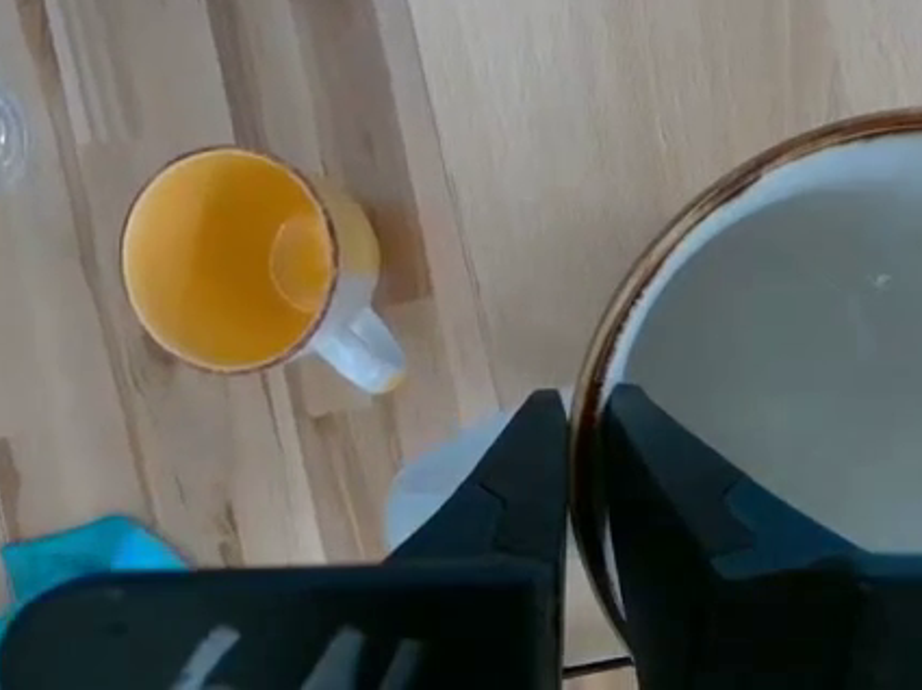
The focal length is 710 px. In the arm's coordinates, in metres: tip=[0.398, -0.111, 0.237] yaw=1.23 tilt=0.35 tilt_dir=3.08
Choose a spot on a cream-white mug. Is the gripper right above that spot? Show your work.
Cream-white mug: at (879, 367)
Where the gripper would land: (590, 354)
Gap right in the image ~ 0.053 m
Gap up in the image ~ 0.005 m
Image right, in the arm's axes = (cos(yaw), sin(yaw)) = (cos(1.23), sin(1.23)) = (0.334, 0.942)
Image up, in the arm's axes = (-sin(yaw), cos(yaw)) = (-0.942, 0.334)
Move = gap right * image right + gap up * image up = 0.053 * (0.334, 0.942) + 0.005 * (-0.942, 0.334) = (0.013, 0.052) m
Goal = tip + move = (0.398, -0.111) + (0.013, 0.052) = (0.411, -0.059) m
Length of the move = sqrt(0.013**2 + 0.052**2) = 0.054 m
Lined up (within 0.02 m)? 0.054 >= 0.02, so no
